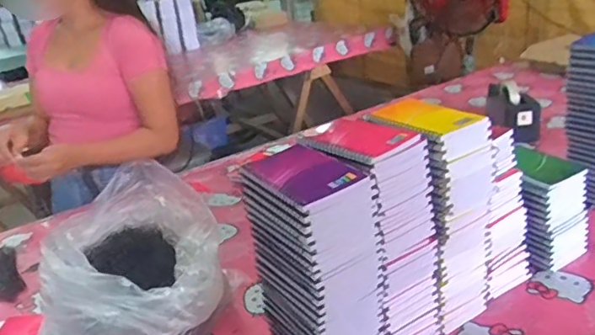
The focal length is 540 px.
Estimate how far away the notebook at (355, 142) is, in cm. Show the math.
Opposite edges: (303, 141), (421, 135)
True span ≈ 13.8 cm
Apparent span = √((421 - 303)² + (141 - 135)²) = 118 px
Depth = focal length · true span / apparent span = 540 · 13.8 / 118 = 63.2 cm
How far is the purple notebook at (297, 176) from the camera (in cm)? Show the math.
Opposite edges: (241, 171), (368, 187)
True span ≈ 13.4 cm
Apparent span = √((368 - 241)² + (187 - 171)²) = 128 px
Depth = focal length · true span / apparent span = 540 · 13.4 / 128 = 56.5 cm
